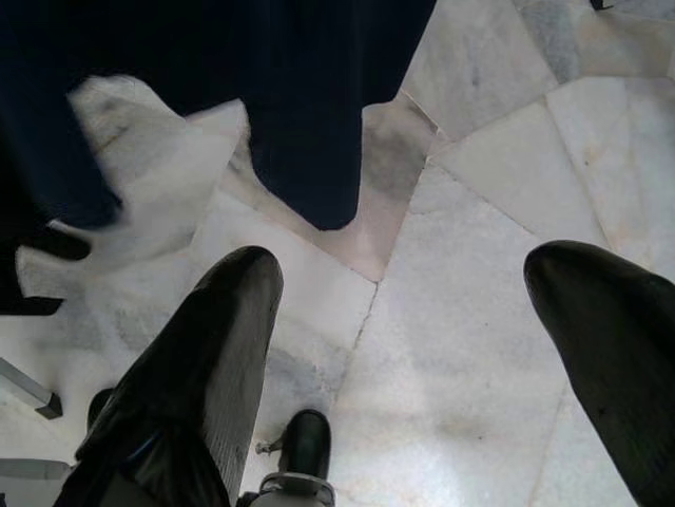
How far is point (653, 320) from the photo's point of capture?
6.4cm

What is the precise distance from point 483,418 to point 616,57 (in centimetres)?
70.8

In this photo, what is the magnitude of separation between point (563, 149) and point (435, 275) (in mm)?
331

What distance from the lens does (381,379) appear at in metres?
0.647

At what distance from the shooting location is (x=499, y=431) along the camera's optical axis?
0.633 metres

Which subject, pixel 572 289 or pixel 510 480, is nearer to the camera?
pixel 572 289

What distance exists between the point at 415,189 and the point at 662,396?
666mm

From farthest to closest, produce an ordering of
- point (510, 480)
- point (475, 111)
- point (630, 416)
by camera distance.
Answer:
point (475, 111), point (510, 480), point (630, 416)

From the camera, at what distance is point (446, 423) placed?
0.635 m

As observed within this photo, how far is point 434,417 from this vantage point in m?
0.637

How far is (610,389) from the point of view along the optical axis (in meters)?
0.074

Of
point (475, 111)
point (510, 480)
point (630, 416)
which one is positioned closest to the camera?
point (630, 416)

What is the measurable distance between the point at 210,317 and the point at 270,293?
30 mm

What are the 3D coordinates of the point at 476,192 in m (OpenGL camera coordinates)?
(0.236, 0.096, -0.715)

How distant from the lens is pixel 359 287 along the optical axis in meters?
0.675

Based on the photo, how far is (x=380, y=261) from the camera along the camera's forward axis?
0.685 metres

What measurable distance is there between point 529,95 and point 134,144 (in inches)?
27.92

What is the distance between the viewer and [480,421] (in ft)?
2.087

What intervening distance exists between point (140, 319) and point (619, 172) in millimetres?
846

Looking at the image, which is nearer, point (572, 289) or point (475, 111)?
point (572, 289)

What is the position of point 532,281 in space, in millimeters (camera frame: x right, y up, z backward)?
(46, -8, -99)

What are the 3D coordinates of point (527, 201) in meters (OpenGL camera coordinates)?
(0.325, 0.082, -0.716)

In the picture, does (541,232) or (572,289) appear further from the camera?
(541,232)
